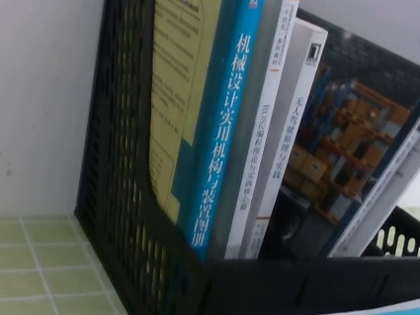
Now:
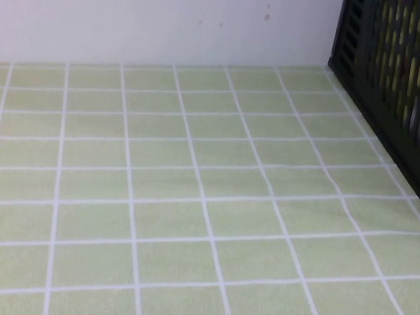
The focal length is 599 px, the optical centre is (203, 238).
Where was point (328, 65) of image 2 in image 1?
[74, 214]
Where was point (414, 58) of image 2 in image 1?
[138, 225]
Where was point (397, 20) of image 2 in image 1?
[124, 188]
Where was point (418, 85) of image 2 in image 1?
[143, 249]
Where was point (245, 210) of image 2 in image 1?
out of view
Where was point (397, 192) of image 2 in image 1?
out of view
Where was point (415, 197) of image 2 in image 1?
out of view
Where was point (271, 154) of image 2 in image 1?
out of view
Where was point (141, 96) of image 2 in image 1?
out of view
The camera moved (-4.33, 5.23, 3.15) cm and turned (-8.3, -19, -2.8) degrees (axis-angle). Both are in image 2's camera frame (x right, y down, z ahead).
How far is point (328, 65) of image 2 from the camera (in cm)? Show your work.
In image 1: (74, 214)
Lens distortion: small
With the camera's turn undone = (74, 214) rotated by (8.3, 19, 2.8) degrees = (278, 125)
Shift in y = 125 - 65 = 60 px
Pixels from centre = 125 - 238 = -113 px
Depth = (focal length * move down - pixels from centre * move ahead) / shift = (599 * 5.23 - (-113) * 3.15) / 60 = (3132.77 - (-355.95)) / 60 = 3488.72 / 60 = 58.1 cm
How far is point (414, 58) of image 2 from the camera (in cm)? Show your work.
In image 1: (138, 225)
Lens distortion: small
With the camera's turn undone = (138, 225) rotated by (8.3, 19, 2.8) degrees = (343, 137)
Shift in y = 137 - 58 = 79 px
Pixels from centre = 137 - 238 = -101 px
Depth = (focal length * move down - pixels from centre * move ahead) / shift = (599 * 5.23 - (-101) * 3.15) / 79 = (3132.77 - (-318.15)) / 79 = 3450.92 / 79 = 43.7 cm
